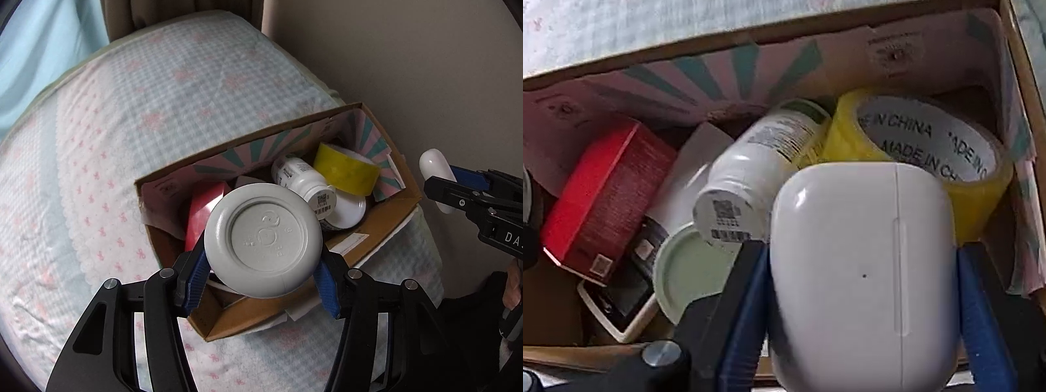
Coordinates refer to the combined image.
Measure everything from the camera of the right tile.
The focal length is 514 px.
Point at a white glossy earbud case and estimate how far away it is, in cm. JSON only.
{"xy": [863, 283], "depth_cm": 10.4}
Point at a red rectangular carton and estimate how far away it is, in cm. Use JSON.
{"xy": [610, 208], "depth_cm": 27.5}
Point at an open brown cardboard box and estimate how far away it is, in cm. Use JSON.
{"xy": [1041, 142], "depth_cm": 20.5}
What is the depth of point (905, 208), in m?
0.110
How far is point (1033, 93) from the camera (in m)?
0.214
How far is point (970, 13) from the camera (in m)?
0.240
